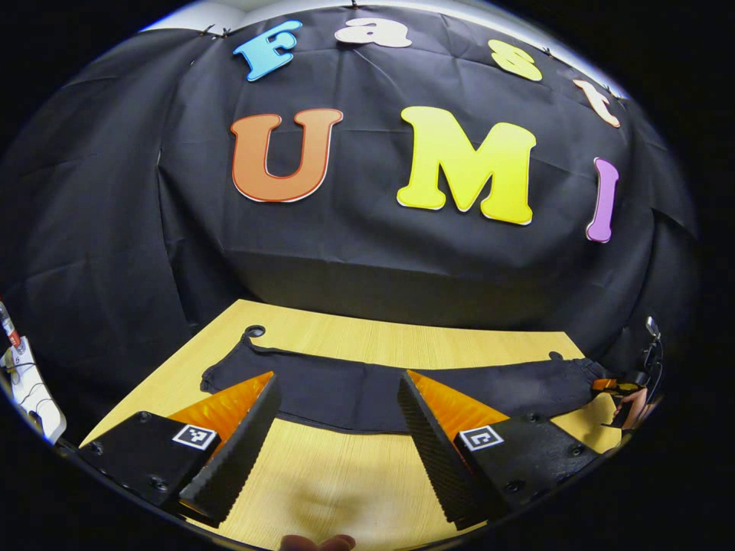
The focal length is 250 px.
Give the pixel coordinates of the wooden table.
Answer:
(334, 490)

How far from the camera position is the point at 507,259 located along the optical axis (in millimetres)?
535

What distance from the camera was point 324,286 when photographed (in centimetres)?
62.5

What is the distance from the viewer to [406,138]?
470 millimetres

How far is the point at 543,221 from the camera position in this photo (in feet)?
1.600

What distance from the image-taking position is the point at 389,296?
2.056ft

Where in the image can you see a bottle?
(8, 324)

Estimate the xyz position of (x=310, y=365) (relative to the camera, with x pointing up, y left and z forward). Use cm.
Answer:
(-20.4, 11.1, 44.9)

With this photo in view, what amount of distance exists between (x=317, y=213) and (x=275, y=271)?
20.8 centimetres

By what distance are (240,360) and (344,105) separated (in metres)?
0.699

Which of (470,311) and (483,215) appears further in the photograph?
(470,311)

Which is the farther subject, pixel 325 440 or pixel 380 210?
pixel 380 210

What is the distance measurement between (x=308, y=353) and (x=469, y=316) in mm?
435

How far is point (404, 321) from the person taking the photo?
66.2 centimetres

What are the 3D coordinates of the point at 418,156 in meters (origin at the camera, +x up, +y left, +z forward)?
(0.300, -0.119, 0.481)

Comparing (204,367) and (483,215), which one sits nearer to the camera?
(204,367)

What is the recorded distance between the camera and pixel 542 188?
1.517 ft

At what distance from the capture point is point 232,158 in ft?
1.686

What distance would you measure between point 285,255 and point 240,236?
0.467ft
